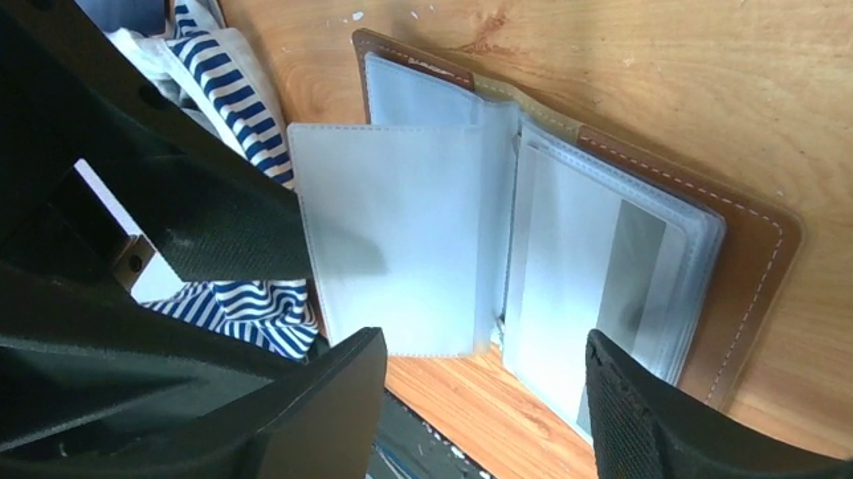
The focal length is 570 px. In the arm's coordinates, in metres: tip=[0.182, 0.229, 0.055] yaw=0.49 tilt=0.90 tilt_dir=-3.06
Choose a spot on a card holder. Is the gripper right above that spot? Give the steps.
Card holder: at (613, 244)
Where the gripper would land: (563, 298)
Gap right in the image ≈ 0.016 m
Gap up in the image ≈ 0.026 m
Image right, in the arm's axes = (cos(yaw), sin(yaw)) = (cos(0.49), sin(0.49)) = (0.882, 0.471)
Image up, in the arm's axes = (-sin(yaw), cos(yaw)) = (-0.471, 0.882)
Move = gap right × image right + gap up × image up = 0.016 × (0.882, 0.471) + 0.026 × (-0.471, 0.882) = (0.002, 0.030) m
Target = tip + move = (0.182, 0.229) + (0.002, 0.030) = (0.184, 0.259) m
Distance to move = √(0.002² + 0.030²) = 0.030 m
Lined up (within 0.02 m)? 0.030 ≥ 0.02, so no
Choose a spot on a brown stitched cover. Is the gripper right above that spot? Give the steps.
Brown stitched cover: at (762, 241)
Where the gripper would land: (563, 298)
Gap right in the image ≈ 0.047 m
Gap up in the image ≈ 0.036 m
Image right, in the arm's axes = (cos(yaw), sin(yaw)) = (cos(0.49), sin(0.49)) = (0.882, 0.471)
Image up, in the arm's axes = (-sin(yaw), cos(yaw)) = (-0.471, 0.882)
Move = gap right × image right + gap up × image up = 0.047 × (0.882, 0.471) + 0.036 × (-0.471, 0.882) = (0.024, 0.054) m
Target = tip + move = (0.182, 0.229) + (0.024, 0.054) = (0.206, 0.283) m
Distance to move = √(0.024² + 0.054²) = 0.059 m
Lined up (within 0.02 m)? 0.059 ≥ 0.02, so no
